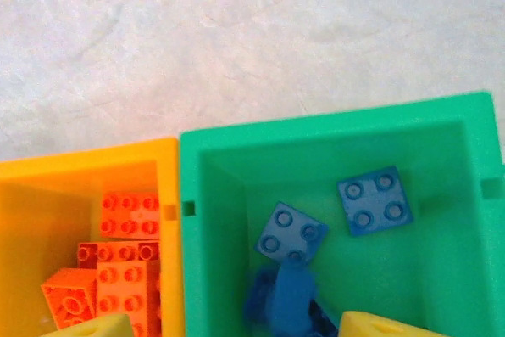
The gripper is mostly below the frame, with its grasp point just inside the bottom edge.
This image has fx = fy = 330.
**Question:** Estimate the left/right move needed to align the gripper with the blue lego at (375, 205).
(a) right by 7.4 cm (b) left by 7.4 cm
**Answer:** (a)

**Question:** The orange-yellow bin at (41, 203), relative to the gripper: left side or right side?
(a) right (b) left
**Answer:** (b)

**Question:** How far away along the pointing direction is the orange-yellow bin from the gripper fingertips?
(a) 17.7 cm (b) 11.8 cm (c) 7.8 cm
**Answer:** (b)

